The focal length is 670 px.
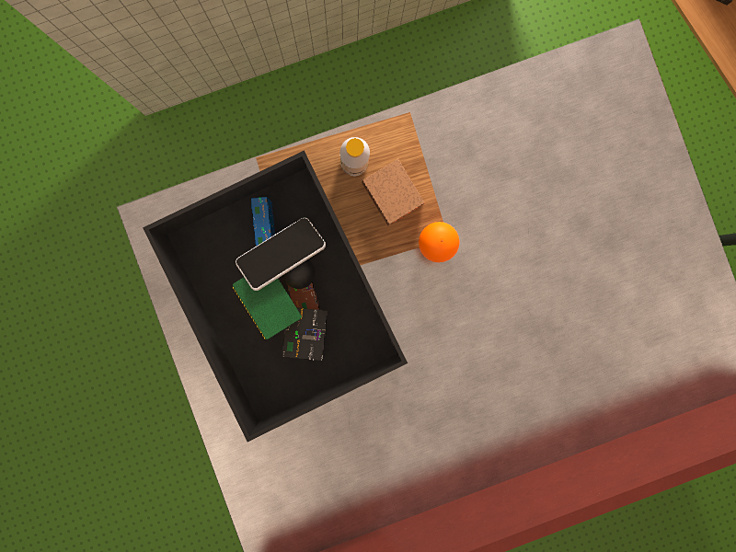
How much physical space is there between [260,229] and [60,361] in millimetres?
977

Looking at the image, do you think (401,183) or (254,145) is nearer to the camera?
(401,183)

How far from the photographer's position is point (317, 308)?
1202 millimetres

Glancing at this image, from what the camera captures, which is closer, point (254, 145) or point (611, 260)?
point (611, 260)

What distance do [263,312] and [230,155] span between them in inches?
32.92

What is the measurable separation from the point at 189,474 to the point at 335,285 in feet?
2.940

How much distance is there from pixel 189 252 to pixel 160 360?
69.7 cm

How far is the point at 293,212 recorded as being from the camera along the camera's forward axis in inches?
48.90

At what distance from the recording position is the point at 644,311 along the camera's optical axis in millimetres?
1264

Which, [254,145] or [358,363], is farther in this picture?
[254,145]

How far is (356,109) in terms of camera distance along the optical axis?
185.3 centimetres

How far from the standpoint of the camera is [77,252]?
182.7 centimetres

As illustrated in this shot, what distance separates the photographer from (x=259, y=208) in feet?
3.831

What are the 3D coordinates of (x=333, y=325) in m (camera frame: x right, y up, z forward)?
(-0.064, -0.092, 1.242)

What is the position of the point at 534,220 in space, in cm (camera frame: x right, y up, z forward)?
(31.3, 10.5, 125.9)

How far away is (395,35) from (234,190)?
0.940 meters

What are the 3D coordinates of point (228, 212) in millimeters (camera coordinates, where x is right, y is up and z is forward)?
(-259, 117, 1239)

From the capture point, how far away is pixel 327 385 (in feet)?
4.071

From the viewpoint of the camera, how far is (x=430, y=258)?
1.208 m

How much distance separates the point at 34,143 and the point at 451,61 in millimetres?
1169

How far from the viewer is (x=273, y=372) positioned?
1238 millimetres
